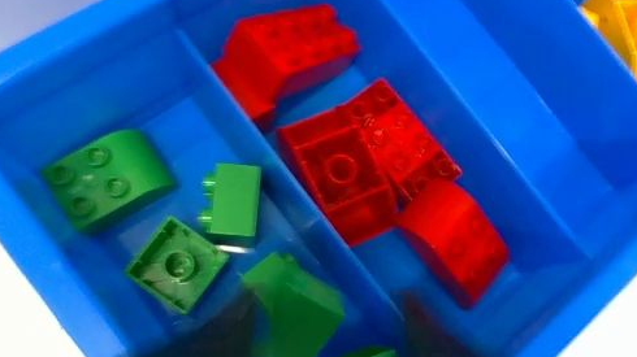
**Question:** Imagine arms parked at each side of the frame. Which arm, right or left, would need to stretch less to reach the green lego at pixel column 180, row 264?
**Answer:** Left

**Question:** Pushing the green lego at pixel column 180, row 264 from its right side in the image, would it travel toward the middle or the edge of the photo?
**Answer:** The edge

